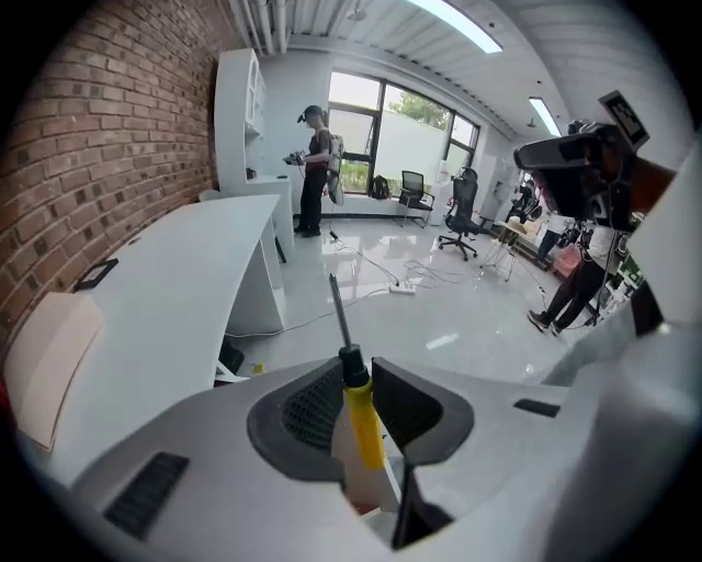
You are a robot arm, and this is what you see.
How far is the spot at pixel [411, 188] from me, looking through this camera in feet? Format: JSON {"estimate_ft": 9.6}
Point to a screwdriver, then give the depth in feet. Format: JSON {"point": [359, 412], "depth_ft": 0.3}
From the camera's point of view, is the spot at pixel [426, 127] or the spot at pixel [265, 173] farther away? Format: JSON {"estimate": "spot at pixel [426, 127]"}
